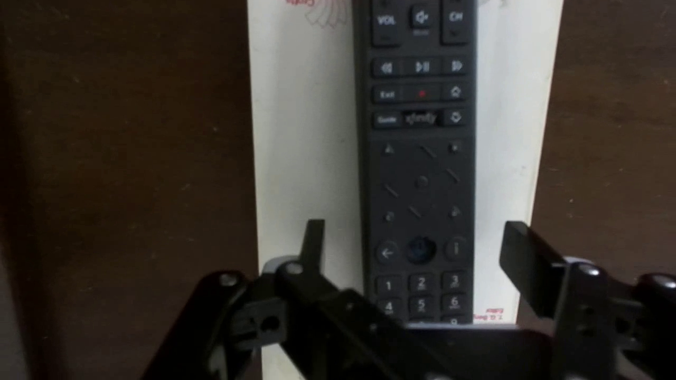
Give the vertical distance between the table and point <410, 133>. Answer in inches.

Its height is 1 inch.

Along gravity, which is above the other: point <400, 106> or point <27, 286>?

It's point <400, 106>.

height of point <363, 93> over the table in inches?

Its height is 1 inch.

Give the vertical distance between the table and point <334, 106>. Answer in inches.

Its height is 0 inches.

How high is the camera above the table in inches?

It's 7 inches up.

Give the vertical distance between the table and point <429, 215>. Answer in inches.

Its height is 1 inch.

